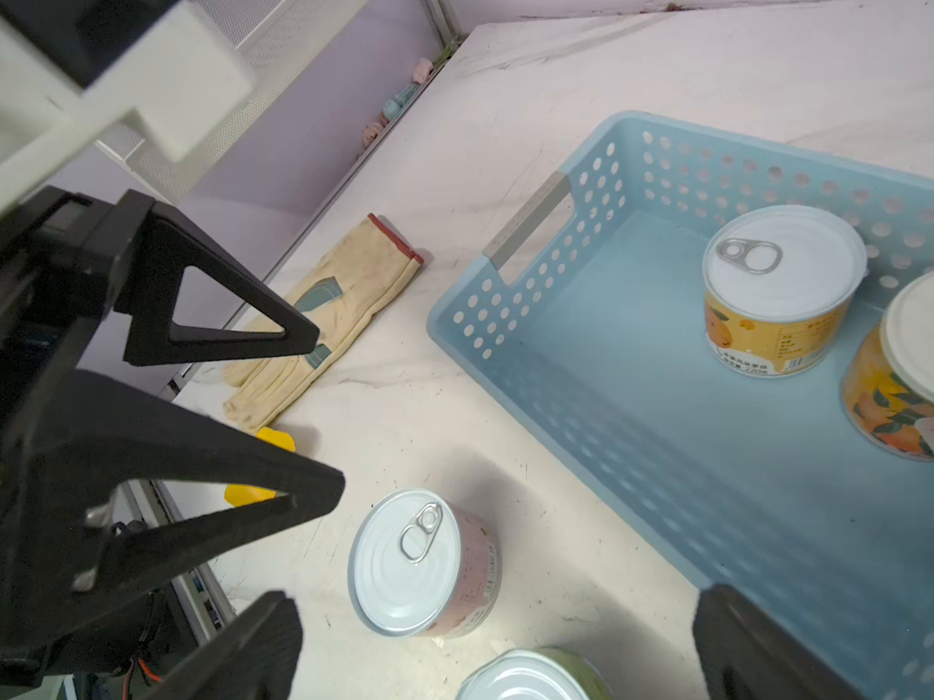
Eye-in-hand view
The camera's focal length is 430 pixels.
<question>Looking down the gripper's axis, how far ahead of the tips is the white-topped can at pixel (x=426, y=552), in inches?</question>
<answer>4.4 in or so.</answer>
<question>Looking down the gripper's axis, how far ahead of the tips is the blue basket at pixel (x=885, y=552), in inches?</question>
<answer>3.6 in or so.</answer>
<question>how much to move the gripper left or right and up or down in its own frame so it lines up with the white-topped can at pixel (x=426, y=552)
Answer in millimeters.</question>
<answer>Shift 39 mm left and 108 mm down.</answer>
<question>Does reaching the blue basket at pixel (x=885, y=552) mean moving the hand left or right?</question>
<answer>The answer is right.</answer>
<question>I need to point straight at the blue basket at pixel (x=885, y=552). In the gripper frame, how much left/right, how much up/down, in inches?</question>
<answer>It's 7.7 in right and 3.3 in down in the gripper's frame.</answer>
